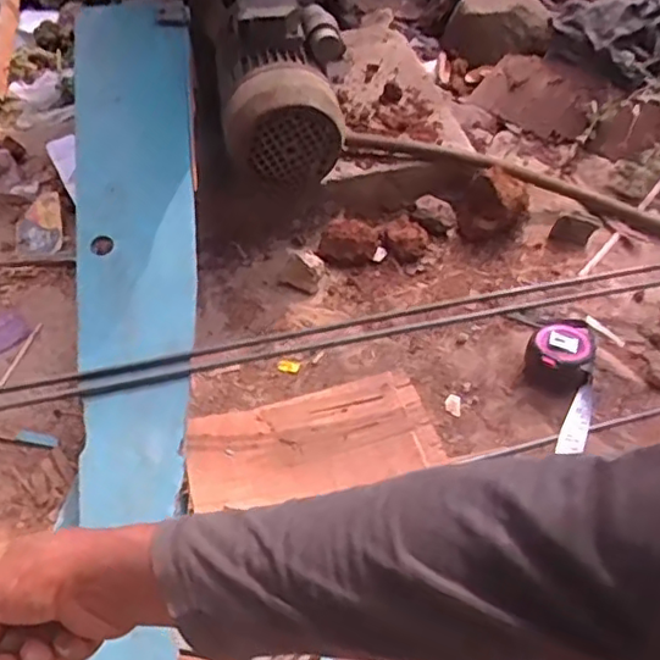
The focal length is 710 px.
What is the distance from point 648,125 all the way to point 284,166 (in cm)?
52.3

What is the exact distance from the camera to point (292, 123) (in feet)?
2.543

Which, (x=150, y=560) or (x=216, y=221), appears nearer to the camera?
(x=150, y=560)

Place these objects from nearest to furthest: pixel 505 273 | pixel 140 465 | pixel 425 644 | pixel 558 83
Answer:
1. pixel 425 644
2. pixel 140 465
3. pixel 505 273
4. pixel 558 83

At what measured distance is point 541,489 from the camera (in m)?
0.301

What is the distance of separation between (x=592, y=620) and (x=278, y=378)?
551 millimetres

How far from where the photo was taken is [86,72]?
830 mm

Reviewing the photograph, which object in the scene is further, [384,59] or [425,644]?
[384,59]

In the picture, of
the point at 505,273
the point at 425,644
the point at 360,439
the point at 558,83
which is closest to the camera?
the point at 425,644

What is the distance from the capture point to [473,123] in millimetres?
1035

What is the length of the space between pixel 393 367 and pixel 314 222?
0.240 metres

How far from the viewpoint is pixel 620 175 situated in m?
0.968

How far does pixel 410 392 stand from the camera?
759 mm

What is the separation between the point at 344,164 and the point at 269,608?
0.656m

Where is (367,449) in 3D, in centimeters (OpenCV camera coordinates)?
(3.9, 12.2, 72.2)

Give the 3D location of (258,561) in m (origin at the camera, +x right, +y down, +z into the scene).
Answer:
(-0.036, 0.116, 0.350)

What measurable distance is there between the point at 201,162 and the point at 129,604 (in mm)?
579

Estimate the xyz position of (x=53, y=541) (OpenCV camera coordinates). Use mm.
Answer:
(-156, 119, 397)

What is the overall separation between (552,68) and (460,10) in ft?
0.702

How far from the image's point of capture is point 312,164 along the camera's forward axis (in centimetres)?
83.7

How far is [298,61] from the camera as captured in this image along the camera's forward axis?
0.811 meters

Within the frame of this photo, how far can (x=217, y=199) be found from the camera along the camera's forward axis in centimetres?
87.7

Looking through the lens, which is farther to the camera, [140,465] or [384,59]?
[384,59]
